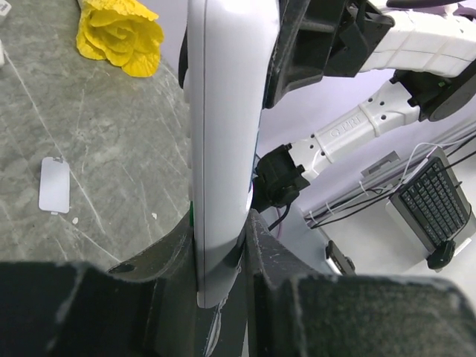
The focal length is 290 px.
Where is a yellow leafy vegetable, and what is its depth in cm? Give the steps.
Pixel: (120, 33)
Opposite edges: (79, 29), (161, 42)
Apparent span = sqrt((161 - 79)^2 + (42 - 29)^2) = 83 px
Actual span: about 13.3 cm
Depth = focal length * actual span / apparent span = 290 * 13.3 / 83 = 46.5 cm
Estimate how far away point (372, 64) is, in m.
0.295
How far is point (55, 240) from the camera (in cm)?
26.5
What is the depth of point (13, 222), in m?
0.247
